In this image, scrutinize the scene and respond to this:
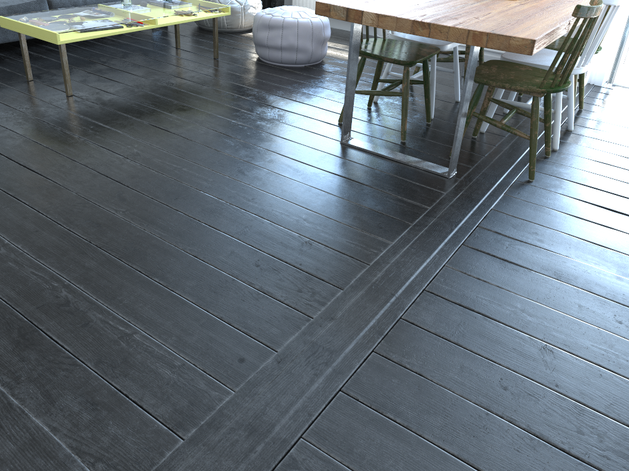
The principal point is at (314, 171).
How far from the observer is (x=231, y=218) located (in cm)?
213

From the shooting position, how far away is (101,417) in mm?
1295

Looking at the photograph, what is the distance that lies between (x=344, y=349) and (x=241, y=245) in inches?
24.0

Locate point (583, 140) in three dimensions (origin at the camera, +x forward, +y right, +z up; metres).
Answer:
(3.10, 1.54, 0.17)

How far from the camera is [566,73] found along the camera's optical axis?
2447mm

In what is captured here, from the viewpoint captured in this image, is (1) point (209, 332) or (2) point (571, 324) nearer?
(1) point (209, 332)

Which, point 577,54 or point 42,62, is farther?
point 42,62

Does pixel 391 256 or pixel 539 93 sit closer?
pixel 391 256

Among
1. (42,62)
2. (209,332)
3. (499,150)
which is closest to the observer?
(209,332)

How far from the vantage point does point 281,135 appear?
9.55 ft

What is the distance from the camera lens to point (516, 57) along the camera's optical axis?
294 centimetres

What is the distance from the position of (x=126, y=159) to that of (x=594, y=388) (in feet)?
6.76

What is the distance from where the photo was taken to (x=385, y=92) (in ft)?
9.57

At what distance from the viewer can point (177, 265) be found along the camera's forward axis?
1.84m

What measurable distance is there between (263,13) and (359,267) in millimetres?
2762

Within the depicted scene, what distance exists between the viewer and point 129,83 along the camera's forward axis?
11.6ft

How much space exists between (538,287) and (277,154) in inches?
53.5

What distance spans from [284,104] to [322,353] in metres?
2.07

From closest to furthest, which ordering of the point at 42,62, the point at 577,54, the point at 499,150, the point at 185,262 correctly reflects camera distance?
the point at 185,262 < the point at 577,54 < the point at 499,150 < the point at 42,62

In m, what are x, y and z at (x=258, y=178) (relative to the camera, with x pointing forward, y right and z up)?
(2.44, -0.25, -0.03)

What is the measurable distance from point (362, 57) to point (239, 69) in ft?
4.30

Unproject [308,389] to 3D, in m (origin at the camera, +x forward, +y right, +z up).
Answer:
(1.40, -0.02, -0.57)

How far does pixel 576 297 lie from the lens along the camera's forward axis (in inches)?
71.2
